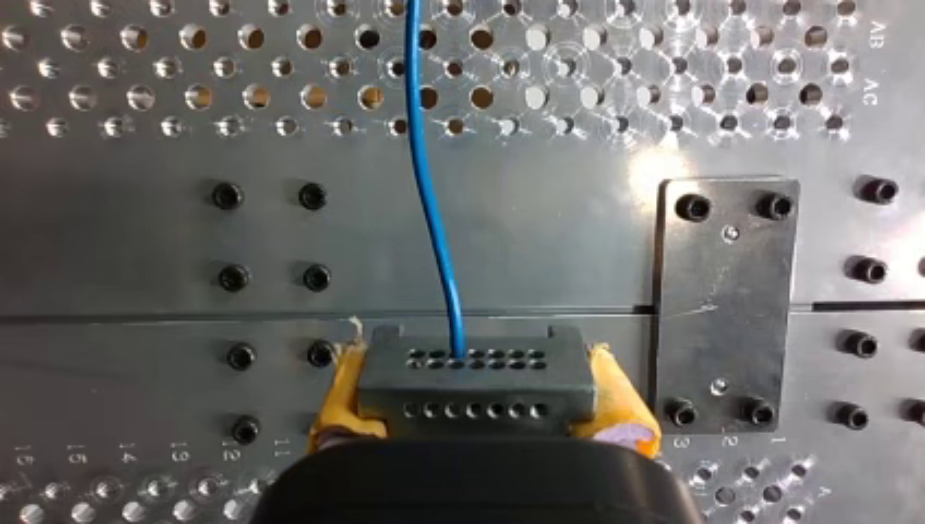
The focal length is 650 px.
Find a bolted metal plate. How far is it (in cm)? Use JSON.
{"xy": [727, 245], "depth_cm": 24.7}
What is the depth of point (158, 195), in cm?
23.9
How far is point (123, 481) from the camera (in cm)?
26.1
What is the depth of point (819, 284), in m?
0.257
